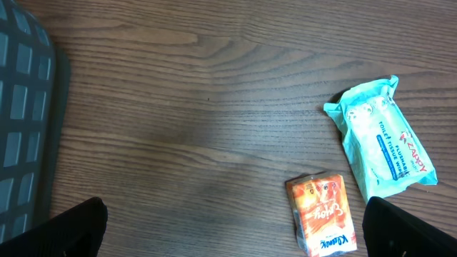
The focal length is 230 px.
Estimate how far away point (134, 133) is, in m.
0.251
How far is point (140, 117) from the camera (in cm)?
25.2
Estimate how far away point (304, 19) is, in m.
0.257
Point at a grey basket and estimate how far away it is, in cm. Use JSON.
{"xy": [25, 121], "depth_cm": 18.6}
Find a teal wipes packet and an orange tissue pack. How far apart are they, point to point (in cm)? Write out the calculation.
Teal wipes packet: at (382, 139), depth ≈ 22.6 cm
Orange tissue pack: at (323, 215), depth ≈ 22.0 cm
Difference in the image plane ≈ 9.4 cm
Depth difference = 22.6 - 22.0 = 0.6 cm
Distance = sqrt(difference in the image plane^2 + depth difference^2) = sqrt(9.4^2 + 0.6^2) = 9.4 cm
